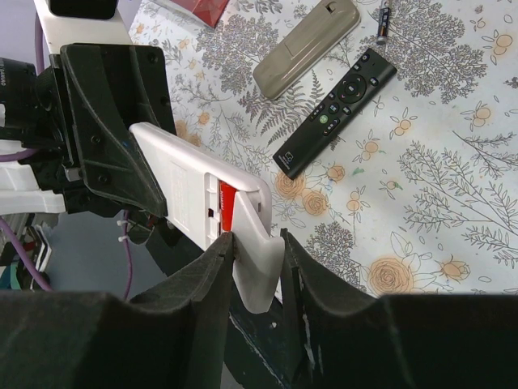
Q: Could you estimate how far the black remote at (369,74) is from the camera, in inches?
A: 12.1
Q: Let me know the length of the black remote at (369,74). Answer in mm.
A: 149
